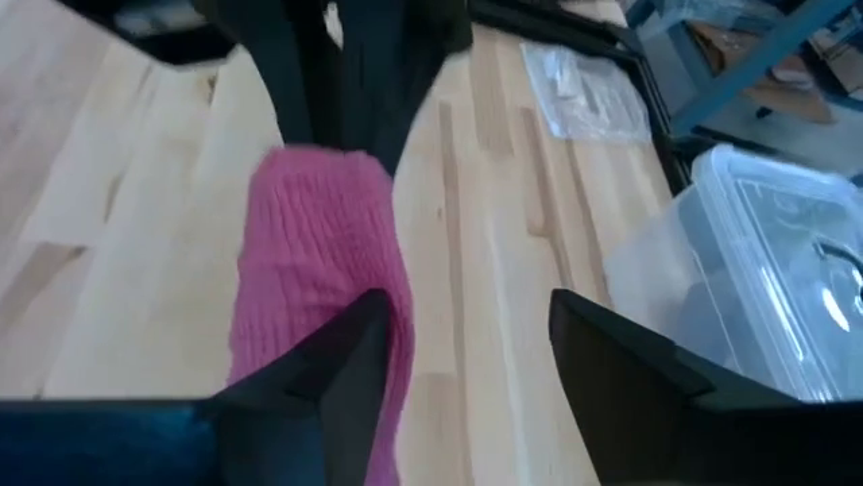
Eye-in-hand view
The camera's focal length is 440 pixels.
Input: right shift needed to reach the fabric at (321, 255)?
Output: no
